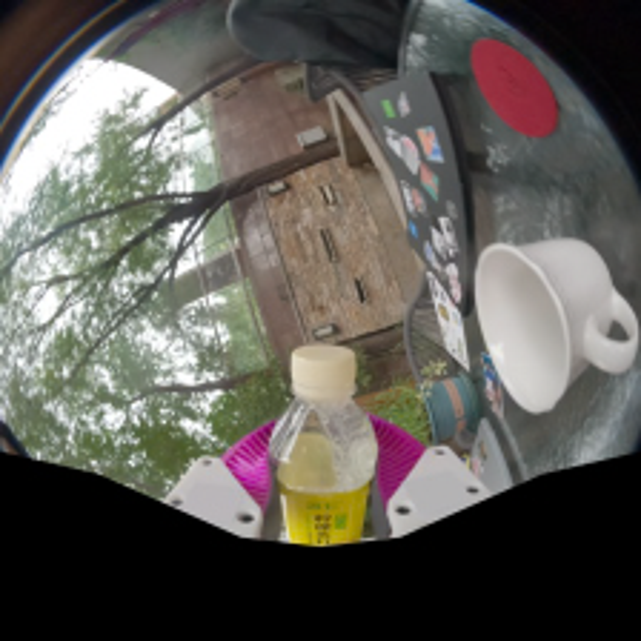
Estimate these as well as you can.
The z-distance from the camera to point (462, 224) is 0.281 m.
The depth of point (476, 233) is 0.274 m.
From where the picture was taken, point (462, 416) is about 0.441 m away.
